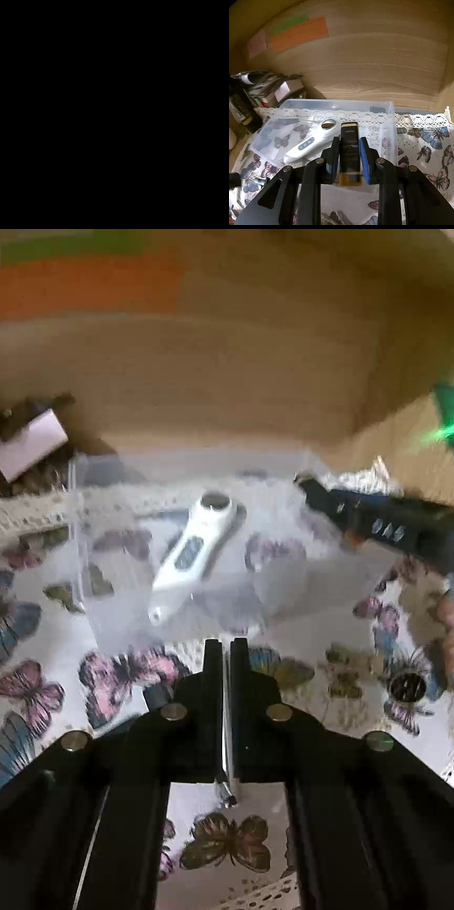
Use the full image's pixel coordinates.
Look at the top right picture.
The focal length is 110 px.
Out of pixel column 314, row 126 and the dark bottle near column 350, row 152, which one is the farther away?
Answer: Pixel column 314, row 126.
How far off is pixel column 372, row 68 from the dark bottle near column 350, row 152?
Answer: About 221 mm.
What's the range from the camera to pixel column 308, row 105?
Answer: About 255 mm.
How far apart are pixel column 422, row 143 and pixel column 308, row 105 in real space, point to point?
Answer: About 281 mm.
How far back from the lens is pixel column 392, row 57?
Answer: About 213 mm.
